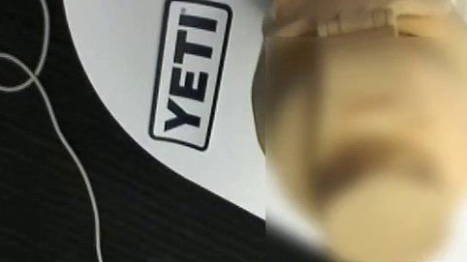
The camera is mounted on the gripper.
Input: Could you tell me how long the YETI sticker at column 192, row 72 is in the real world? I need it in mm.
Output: Best guess, 100 mm.
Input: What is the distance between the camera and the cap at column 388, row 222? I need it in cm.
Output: Looks like 21.3 cm.
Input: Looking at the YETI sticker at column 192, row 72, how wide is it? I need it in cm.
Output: Maybe 4.2 cm.
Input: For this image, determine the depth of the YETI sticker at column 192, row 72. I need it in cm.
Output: 46.6 cm or so.
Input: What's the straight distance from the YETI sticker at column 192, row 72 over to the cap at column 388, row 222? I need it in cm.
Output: It comes to 27.9 cm.
